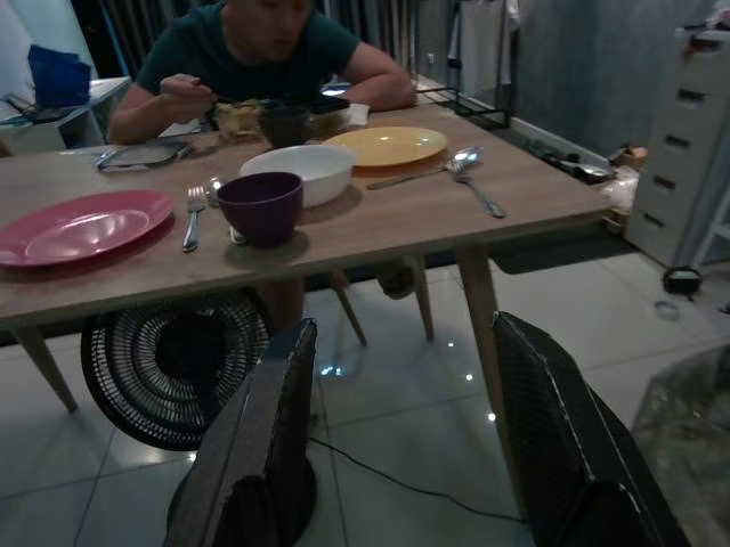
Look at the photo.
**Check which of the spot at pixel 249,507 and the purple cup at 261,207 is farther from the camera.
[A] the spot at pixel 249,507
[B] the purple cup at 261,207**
B

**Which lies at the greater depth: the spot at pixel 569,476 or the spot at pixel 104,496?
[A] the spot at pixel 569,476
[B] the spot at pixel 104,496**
B

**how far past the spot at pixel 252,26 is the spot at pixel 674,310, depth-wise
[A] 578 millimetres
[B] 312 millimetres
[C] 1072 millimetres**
A

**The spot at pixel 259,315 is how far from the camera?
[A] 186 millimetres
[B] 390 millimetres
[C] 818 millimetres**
C

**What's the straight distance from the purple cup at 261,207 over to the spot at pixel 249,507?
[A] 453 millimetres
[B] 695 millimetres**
A

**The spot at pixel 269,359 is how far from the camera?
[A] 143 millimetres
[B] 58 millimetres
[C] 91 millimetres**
C

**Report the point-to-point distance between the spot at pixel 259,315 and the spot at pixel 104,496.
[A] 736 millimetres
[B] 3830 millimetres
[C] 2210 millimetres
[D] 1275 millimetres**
A

